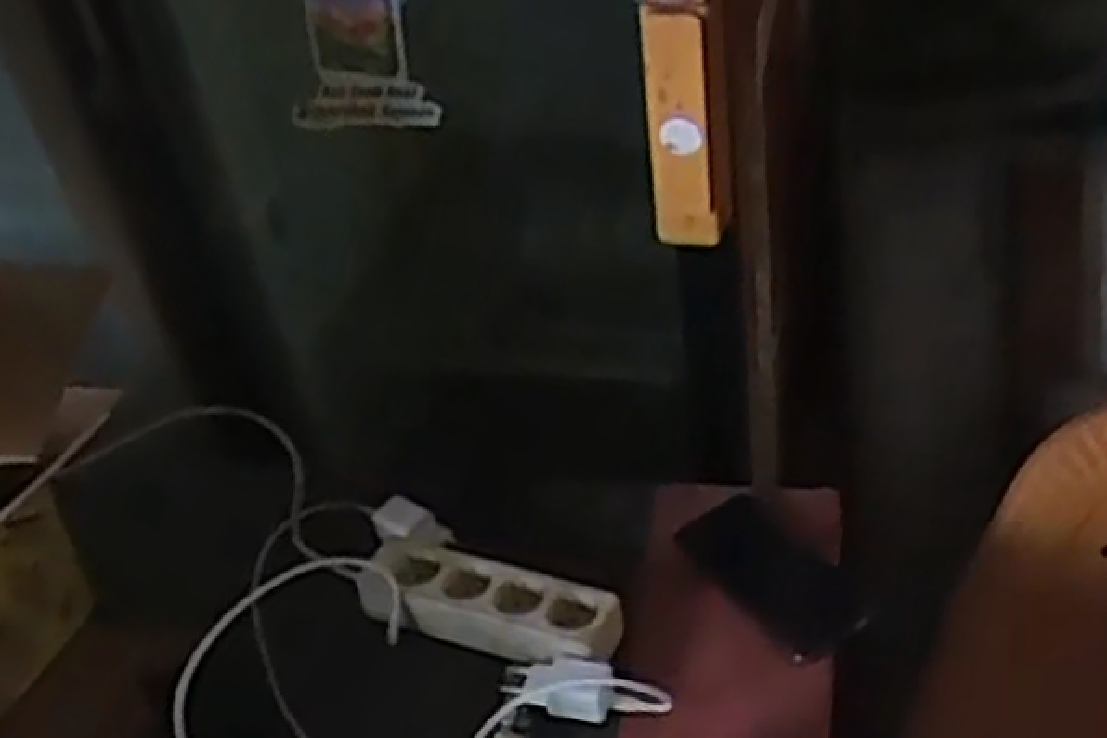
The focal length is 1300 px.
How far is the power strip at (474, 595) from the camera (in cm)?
96.9
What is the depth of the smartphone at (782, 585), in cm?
98.3
